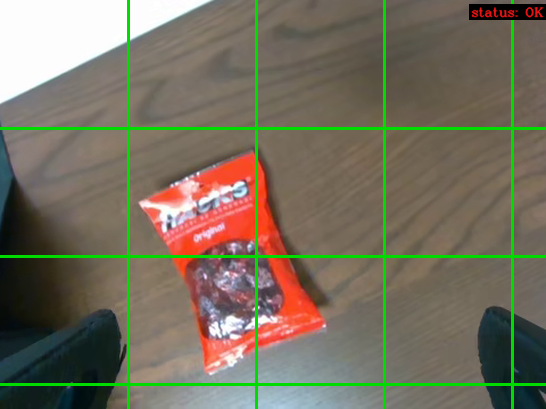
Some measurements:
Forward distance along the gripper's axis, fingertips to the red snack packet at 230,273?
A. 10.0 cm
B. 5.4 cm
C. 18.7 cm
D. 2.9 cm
C.
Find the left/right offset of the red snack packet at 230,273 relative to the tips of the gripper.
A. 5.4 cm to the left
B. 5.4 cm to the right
A.
